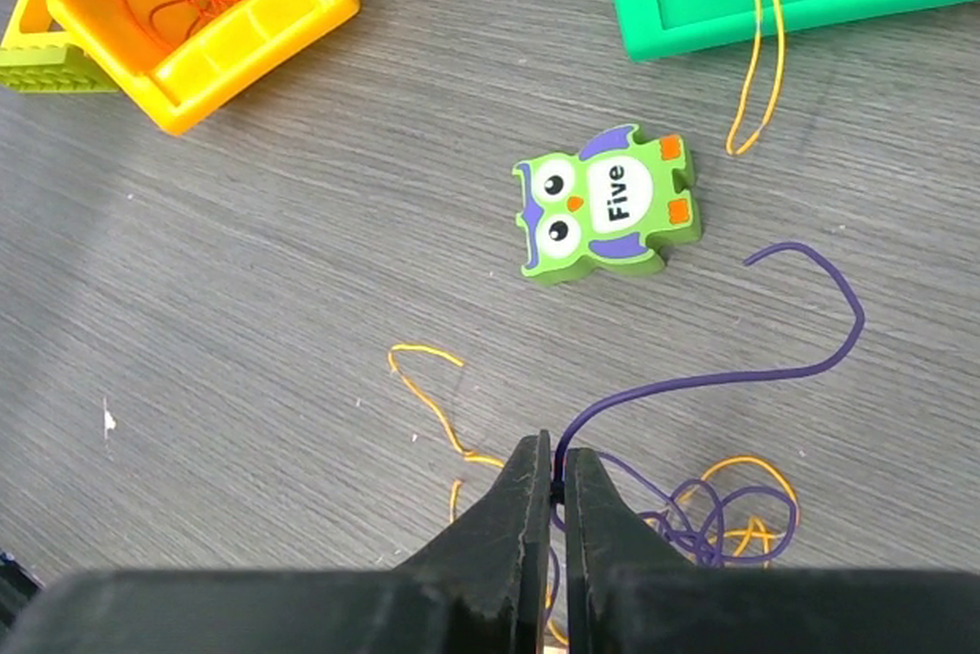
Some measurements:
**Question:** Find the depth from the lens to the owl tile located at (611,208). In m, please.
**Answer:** 0.259 m

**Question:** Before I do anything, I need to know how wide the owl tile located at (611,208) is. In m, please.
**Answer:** 0.066 m

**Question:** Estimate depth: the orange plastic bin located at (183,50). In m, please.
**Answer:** 0.317 m

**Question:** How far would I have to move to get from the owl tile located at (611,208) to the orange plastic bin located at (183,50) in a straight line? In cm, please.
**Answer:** 22.4 cm

